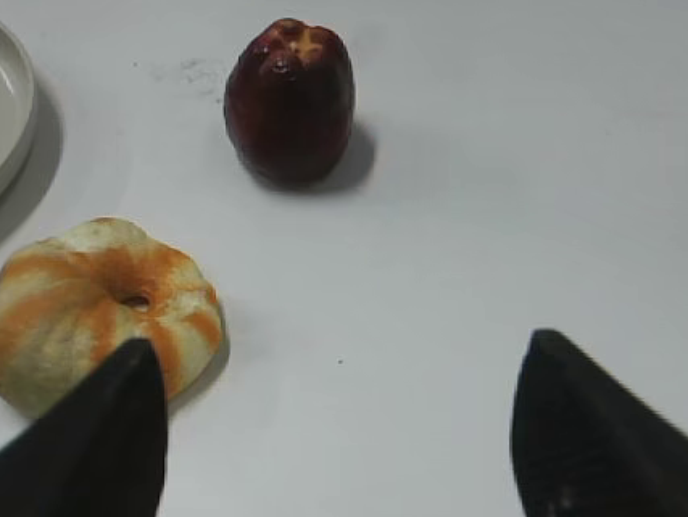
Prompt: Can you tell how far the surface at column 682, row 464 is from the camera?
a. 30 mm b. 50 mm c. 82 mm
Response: c

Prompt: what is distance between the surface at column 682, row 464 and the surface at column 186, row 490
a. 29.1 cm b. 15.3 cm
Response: a

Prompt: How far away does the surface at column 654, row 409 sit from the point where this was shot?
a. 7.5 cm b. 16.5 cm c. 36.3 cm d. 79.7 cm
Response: c

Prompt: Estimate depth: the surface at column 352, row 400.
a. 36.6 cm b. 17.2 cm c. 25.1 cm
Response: a

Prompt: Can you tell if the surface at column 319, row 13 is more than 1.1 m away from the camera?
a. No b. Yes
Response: a

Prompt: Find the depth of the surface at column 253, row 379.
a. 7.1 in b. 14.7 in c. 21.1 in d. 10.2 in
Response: b

